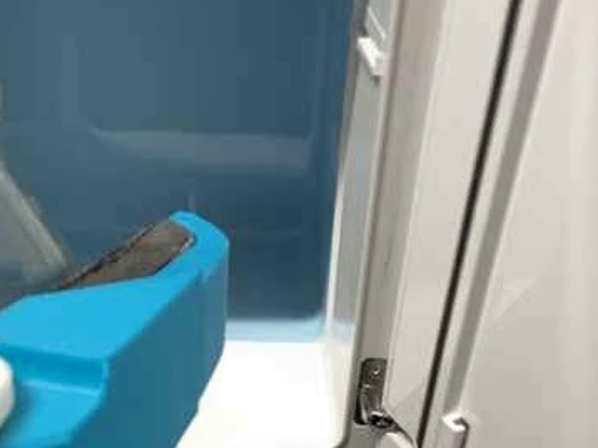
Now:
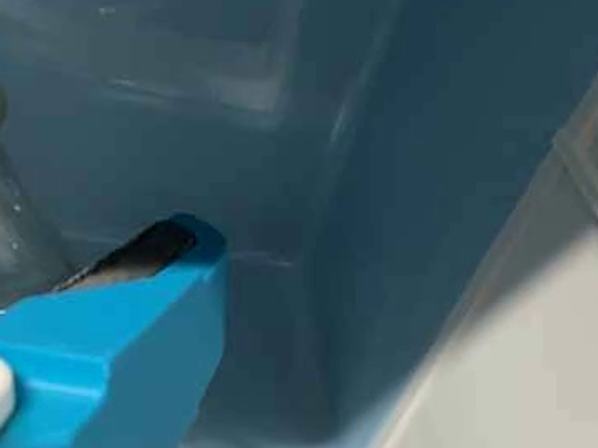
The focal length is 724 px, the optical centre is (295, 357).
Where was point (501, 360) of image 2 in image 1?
[352, 155]
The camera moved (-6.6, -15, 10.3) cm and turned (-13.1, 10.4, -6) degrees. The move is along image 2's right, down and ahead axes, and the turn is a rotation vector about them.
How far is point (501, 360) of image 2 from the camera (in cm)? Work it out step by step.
Match in image 1: (352, 155)
Lens distortion: small
With the camera's turn undone = (352, 155) rotated by (13.1, -10.4, 6) degrees = (251, -38)
Disparity in y = -38 - 360 = -398 px
Pixels from centre = -38 - 357 = -395 px
Depth = (focal length · move down - pixels from centre · move ahead) / disparity = (724 · (-15) - (-395) · 10.3) / (-398) = (-10860 - (-4068.5)) / (-398) = -6791.5 / (-398) = 17.1 cm
